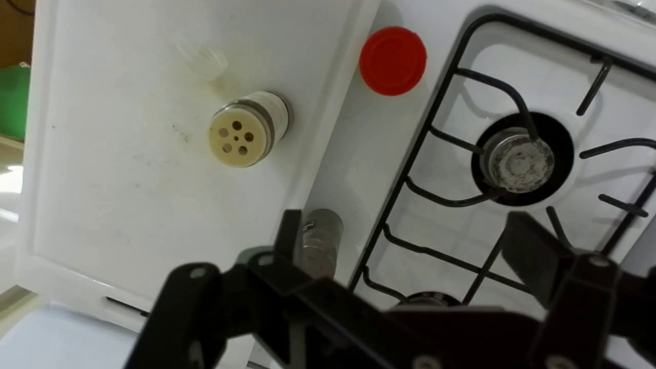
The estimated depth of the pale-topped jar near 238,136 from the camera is 24.2 centimeters.
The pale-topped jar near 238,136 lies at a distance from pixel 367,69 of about 9.7 centimeters.
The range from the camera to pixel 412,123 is 37.3 centimeters.
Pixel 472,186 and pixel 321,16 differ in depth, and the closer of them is pixel 321,16.
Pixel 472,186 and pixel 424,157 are 6.2 centimeters apart.
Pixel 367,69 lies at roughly 25.4 centimeters from the camera.
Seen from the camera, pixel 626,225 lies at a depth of 39.1 centimeters.
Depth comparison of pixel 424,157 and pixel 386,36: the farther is pixel 424,157.
